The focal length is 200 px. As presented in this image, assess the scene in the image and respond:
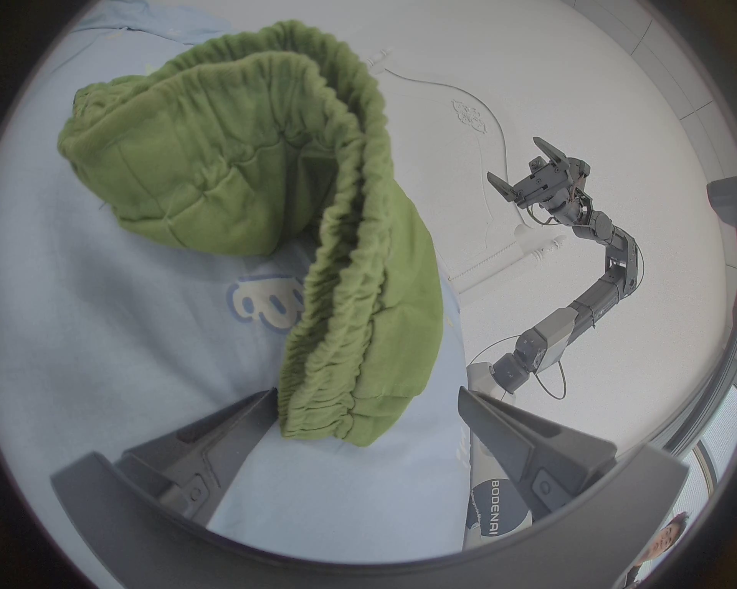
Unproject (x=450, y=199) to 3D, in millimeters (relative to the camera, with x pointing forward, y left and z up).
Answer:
(795, -364, 427)

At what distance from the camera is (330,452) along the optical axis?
86 millimetres

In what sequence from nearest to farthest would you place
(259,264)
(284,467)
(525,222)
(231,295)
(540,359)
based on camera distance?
(284,467) < (231,295) < (259,264) < (540,359) < (525,222)

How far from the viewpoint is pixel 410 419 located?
0.15 meters

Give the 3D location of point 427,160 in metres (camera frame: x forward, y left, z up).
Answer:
(0.788, -0.270, 0.617)

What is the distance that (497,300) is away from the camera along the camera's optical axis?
2.570ft

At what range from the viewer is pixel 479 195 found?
2.448 feet

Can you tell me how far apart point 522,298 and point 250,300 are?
3.156ft

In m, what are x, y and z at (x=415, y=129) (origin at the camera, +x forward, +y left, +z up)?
(0.766, -0.221, 0.790)

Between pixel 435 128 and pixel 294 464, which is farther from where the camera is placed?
pixel 435 128

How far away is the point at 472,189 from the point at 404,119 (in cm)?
48.7

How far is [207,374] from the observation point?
62 mm

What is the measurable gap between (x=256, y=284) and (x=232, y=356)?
0.04m

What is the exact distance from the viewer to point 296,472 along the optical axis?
0.07 meters

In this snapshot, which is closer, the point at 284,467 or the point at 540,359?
the point at 284,467

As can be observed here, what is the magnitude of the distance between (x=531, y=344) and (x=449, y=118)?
98.7 cm

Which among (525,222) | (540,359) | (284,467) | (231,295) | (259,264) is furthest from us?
(525,222)

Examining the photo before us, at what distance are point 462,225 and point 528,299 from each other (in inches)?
17.23

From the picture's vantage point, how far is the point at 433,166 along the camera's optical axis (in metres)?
0.79

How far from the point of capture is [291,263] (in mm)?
126

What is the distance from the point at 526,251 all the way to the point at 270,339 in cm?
101.3

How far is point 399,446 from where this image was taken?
12.4 cm

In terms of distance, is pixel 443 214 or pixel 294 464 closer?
pixel 294 464
